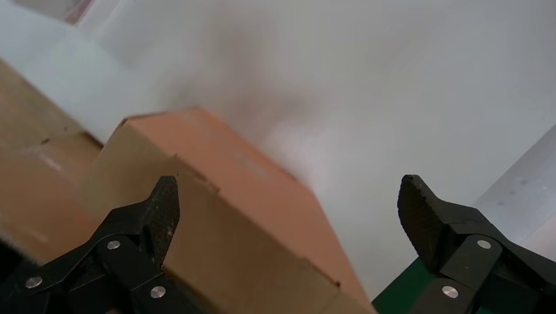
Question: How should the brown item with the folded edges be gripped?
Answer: Gently, so it doesn't get crushed.

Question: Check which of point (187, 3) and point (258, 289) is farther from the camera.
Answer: point (187, 3)

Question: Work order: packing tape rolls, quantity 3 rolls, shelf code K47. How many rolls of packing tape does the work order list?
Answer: The work order lists 3 rolls of packing tape.

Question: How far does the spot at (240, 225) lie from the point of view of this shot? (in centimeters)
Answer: 18.8

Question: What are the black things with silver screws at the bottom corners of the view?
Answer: They look like the two fingers of the gripper that the camera is mounted on.

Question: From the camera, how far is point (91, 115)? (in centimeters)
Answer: 39.2

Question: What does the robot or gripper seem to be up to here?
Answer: It seems to be moving its open gripper in towards something made of cardboard.

